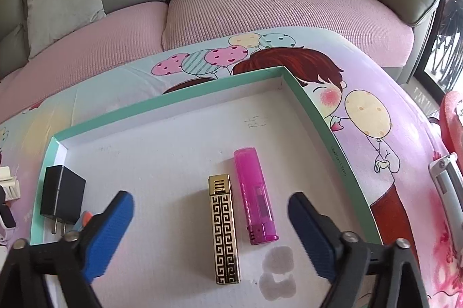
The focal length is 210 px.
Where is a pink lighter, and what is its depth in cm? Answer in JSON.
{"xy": [255, 194], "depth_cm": 15.2}
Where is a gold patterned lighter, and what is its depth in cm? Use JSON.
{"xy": [224, 235], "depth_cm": 12.8}
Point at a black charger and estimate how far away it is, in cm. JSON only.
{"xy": [60, 197], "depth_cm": 15.3}
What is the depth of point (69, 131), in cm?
21.4
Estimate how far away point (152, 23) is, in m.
0.52
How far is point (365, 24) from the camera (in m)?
0.38
